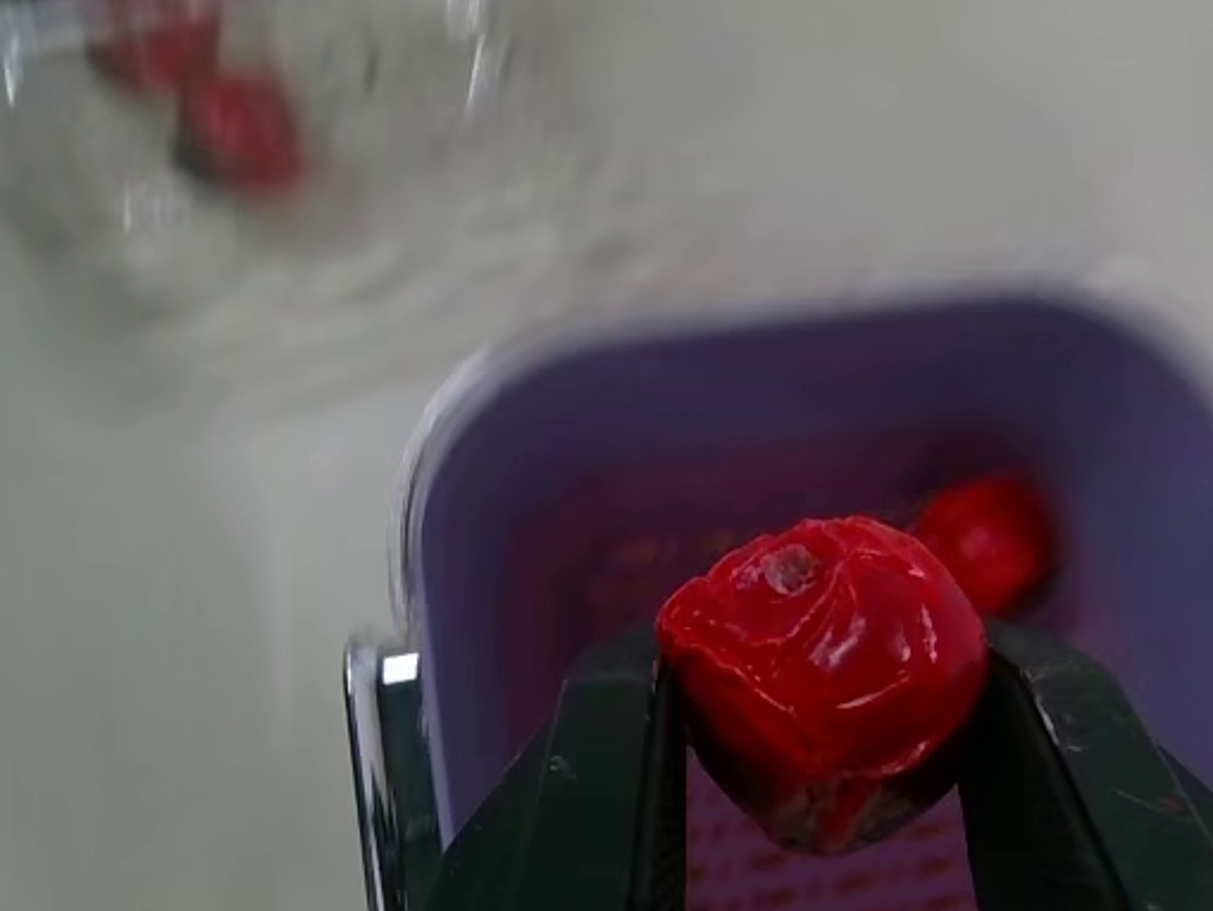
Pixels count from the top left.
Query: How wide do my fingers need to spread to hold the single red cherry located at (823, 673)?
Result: Best guess: 2.7 centimeters.
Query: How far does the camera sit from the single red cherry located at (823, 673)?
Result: 7.5 centimeters or so.
